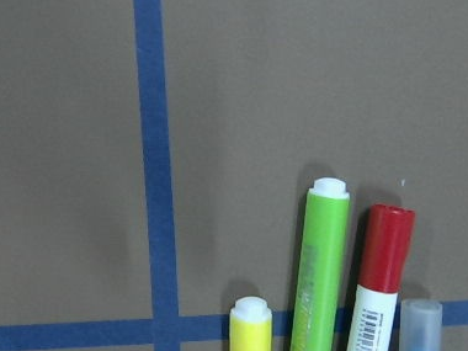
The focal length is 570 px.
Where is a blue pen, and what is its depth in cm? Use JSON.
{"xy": [420, 315], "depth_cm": 21.6}
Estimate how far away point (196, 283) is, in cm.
22.0
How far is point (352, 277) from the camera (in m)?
0.225
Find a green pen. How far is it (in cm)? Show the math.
Position in the image: (319, 262)
Opposite edges: (295, 308), (335, 313)
Apparent size = √((335 − 295)² + (313 − 308)²) = 40 px
Actual size ≈ 1.5 cm
Distance from the camera = focal length × actual size / apparent size = 570 × 1.5 / 40 = 21.4 cm
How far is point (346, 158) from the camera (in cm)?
22.1
